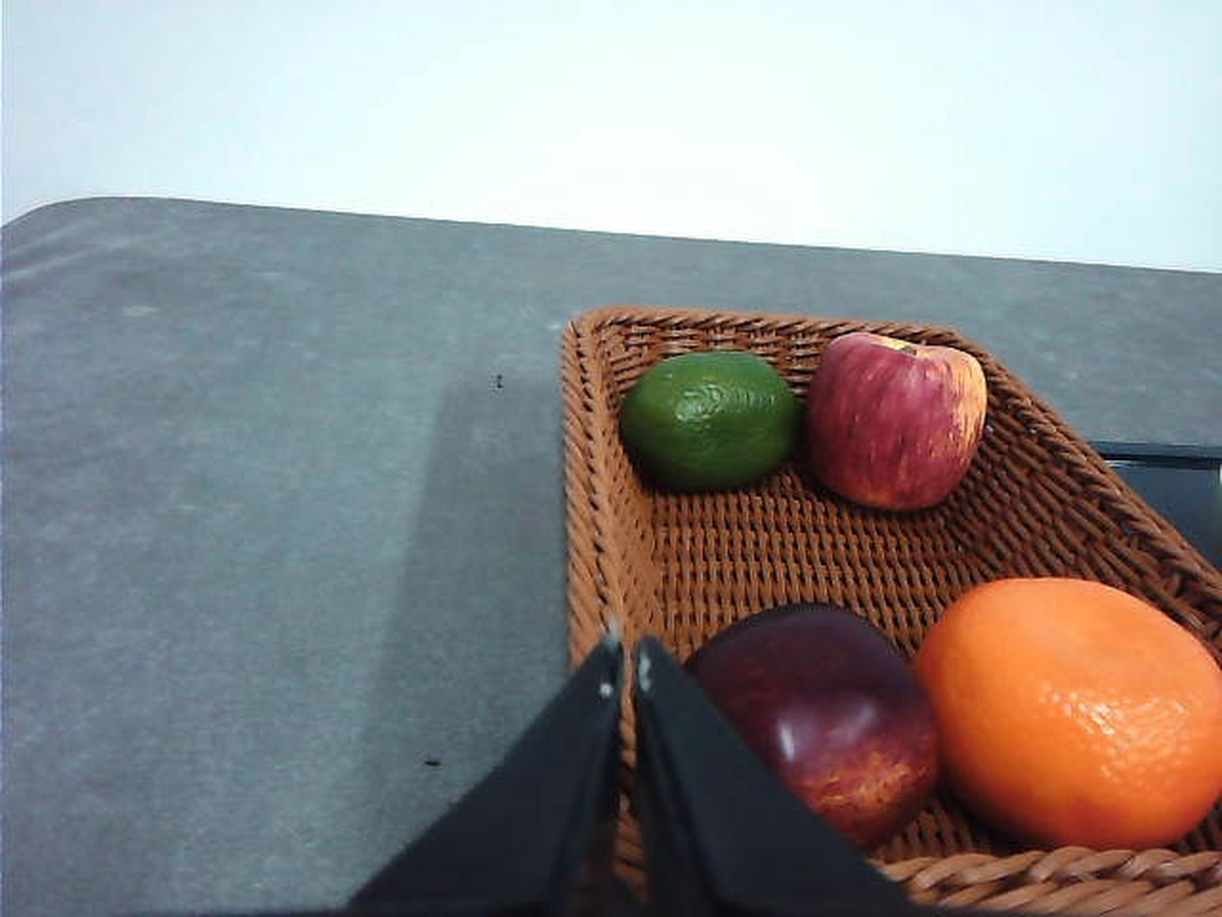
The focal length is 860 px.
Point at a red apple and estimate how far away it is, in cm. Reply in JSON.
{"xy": [892, 405], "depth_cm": 33.4}
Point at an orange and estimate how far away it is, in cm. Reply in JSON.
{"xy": [1075, 702], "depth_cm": 20.8}
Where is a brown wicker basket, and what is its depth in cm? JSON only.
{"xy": [669, 564], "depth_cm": 32.6}
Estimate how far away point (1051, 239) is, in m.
0.76
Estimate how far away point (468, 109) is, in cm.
66.8
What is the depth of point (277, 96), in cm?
65.3
